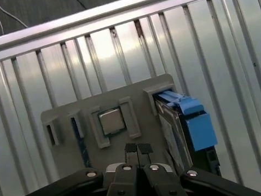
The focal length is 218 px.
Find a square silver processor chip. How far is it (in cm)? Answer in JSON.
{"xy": [111, 121], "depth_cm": 31.7}
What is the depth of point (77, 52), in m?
0.338
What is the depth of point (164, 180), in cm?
10.2
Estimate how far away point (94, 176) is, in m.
0.108
